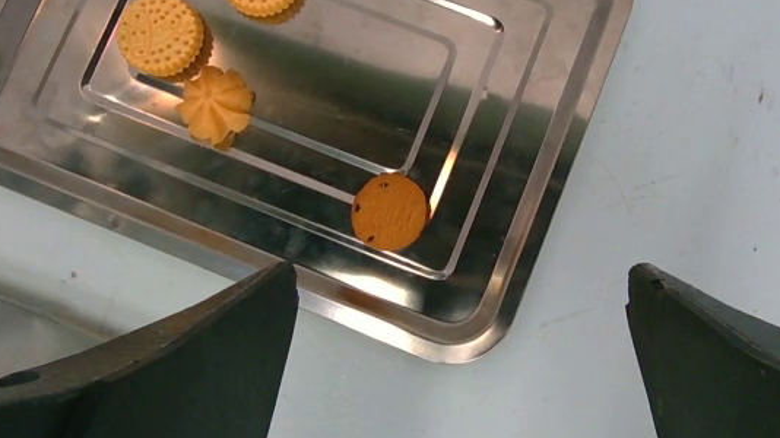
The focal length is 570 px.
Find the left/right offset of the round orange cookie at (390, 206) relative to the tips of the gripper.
Left: 3.9 cm
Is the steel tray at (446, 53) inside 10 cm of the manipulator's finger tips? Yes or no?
No
